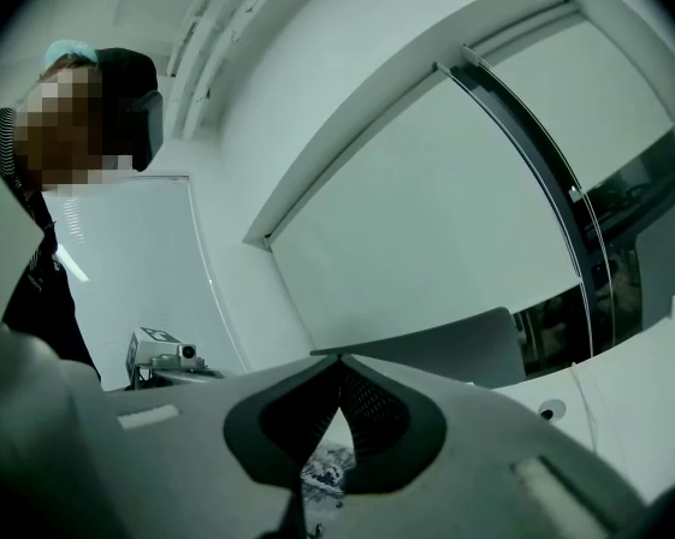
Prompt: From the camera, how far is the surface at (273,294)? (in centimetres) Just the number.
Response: 109.6

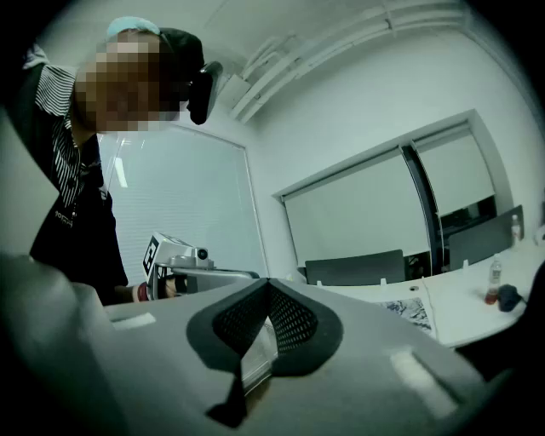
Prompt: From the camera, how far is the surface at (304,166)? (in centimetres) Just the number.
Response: 114.9

